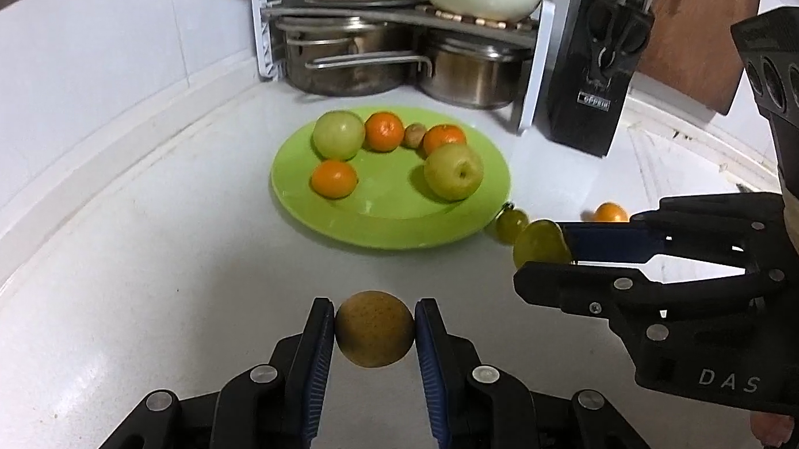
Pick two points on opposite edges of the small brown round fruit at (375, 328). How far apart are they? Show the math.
Physical size: about 2.7 cm
Opposite edges: (375, 290), (375, 368)
Size in the image = 368 - 290 = 78 px
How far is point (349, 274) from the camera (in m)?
0.254
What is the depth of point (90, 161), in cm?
30.2
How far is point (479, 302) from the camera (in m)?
0.237
